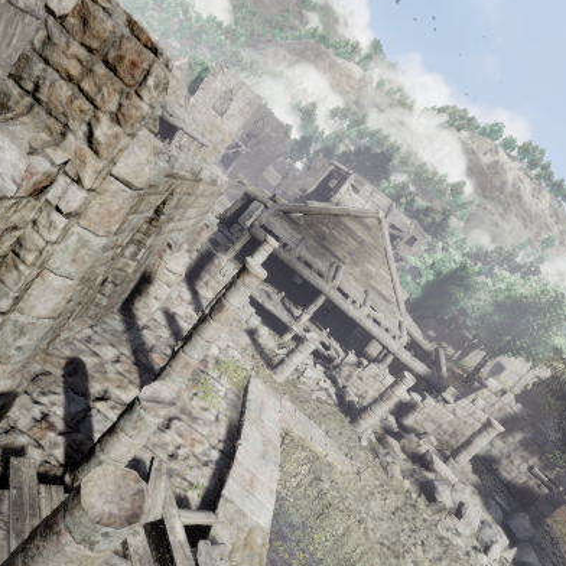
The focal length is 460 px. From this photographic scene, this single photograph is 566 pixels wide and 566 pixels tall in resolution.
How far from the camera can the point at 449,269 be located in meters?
34.6

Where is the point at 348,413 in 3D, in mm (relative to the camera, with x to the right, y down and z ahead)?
(2399, 5007, 18132)

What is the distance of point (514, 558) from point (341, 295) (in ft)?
37.1

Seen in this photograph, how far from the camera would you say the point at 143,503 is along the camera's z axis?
3.13 metres

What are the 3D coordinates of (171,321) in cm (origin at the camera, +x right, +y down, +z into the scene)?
(-380, 129, 1510)

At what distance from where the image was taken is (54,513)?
308 cm

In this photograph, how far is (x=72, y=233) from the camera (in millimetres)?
4879

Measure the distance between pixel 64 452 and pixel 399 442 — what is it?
44.5 feet

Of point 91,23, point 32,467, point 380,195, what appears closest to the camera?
point 91,23

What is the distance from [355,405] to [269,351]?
3980 millimetres

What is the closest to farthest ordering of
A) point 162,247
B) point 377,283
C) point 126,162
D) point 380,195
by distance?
point 126,162 → point 162,247 → point 377,283 → point 380,195

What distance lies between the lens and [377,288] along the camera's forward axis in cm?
2399

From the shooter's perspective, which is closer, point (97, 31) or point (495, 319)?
point (97, 31)

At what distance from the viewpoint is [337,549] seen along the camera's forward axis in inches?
451

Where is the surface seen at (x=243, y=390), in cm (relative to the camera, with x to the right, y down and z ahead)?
(-133, 344, 1464)

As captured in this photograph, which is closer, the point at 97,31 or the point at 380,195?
the point at 97,31

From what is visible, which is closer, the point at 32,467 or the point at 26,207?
the point at 26,207

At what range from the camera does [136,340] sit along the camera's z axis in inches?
481

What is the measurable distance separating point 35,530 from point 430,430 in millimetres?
19551

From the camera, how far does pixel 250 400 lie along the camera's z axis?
13514mm

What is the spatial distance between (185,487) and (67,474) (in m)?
2.61

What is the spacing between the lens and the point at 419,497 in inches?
619

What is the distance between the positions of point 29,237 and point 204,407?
319 inches
